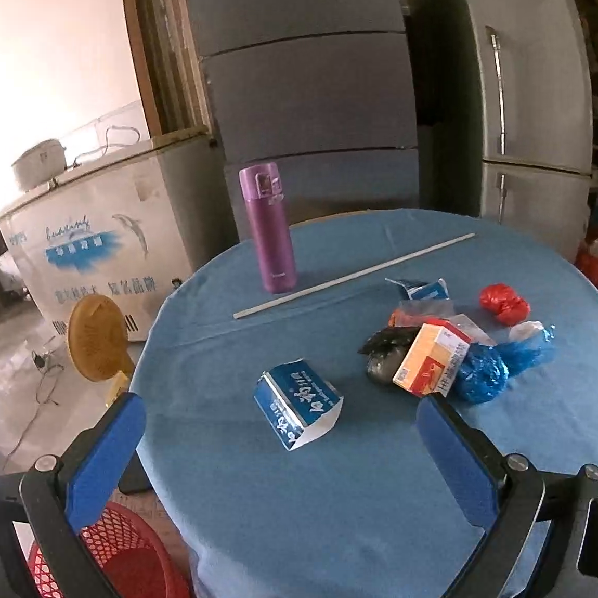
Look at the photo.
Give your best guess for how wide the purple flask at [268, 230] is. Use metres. Around 0.062 m
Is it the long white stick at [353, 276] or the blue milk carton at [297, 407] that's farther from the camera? The long white stick
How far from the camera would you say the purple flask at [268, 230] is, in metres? Around 0.515 m
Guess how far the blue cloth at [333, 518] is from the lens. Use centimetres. Around 24.6 cm
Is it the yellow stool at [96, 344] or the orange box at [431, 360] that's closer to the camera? The orange box
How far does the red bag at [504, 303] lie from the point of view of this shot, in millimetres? Around 400 mm
